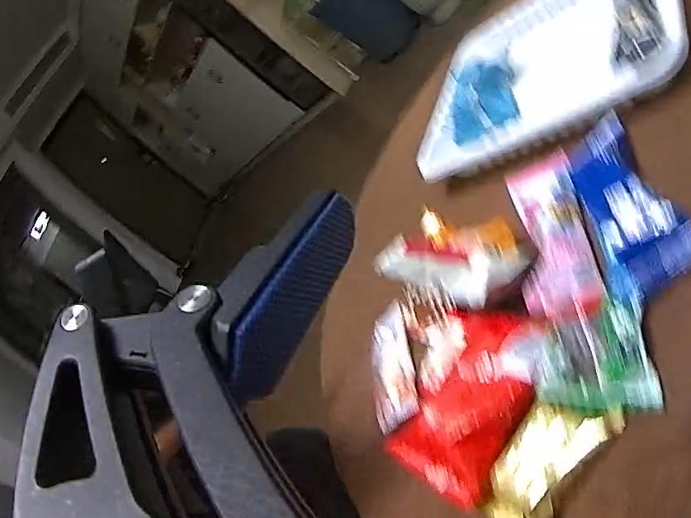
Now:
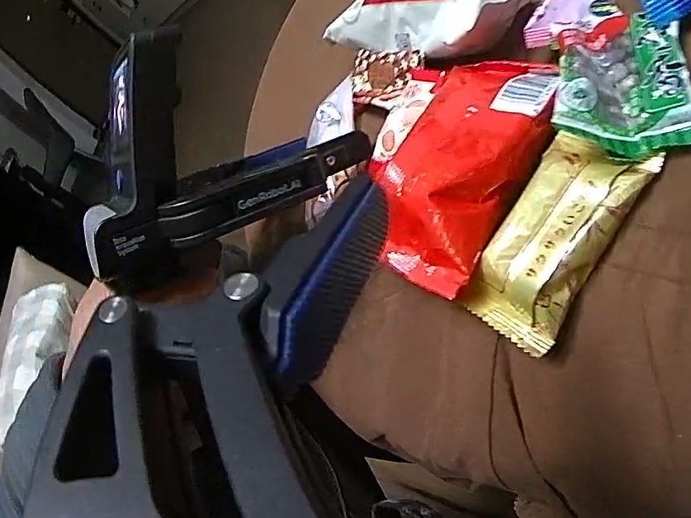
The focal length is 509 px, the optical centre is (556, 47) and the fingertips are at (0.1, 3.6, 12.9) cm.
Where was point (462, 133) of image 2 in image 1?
[478, 390]
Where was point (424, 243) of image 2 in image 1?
[451, 470]
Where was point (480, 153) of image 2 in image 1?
[490, 409]
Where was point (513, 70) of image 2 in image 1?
[517, 329]
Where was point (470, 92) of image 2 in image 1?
[484, 352]
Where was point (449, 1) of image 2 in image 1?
[466, 268]
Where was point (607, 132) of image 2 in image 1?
[581, 396]
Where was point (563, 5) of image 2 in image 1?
[552, 275]
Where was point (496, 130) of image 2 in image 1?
[502, 389]
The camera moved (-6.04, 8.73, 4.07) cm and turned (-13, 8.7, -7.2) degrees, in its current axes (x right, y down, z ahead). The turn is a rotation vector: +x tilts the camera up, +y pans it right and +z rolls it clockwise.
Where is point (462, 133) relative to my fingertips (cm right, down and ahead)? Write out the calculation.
Same point in image 1: (478, 390)
Lens distortion: too large to triangulate
Estimated depth ~ 21.6 cm
Right of the camera = (x - centre x) * depth / focal length = (462 - 556) * 21.6 / 509 = -4.0 cm
Down from the camera = (y - centre y) * depth / focal length = (133 - 47) * 21.6 / 509 = 3.6 cm
Offset = (right, down, depth) - fingertips = (-4.0, 3.6, 21.6) - (0.1, 3.6, 12.9) = (-4.1, 0.0, 8.7) cm
Is that point where the fingertips would close? no
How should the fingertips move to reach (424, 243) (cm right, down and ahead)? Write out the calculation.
Same point in image 1: (451, 470)
Lens distortion: too large to triangulate
Estimated depth ~ 18.6 cm
Right of the camera ~ -5.2 cm
Down from the camera ~ 7.8 cm
Offset = (right, down, depth) - fingertips = (-5.2, 7.8, 18.6) - (0.1, 3.6, 12.9) = (-5.3, 4.2, 5.7) cm
Is that point where the fingertips would close? no
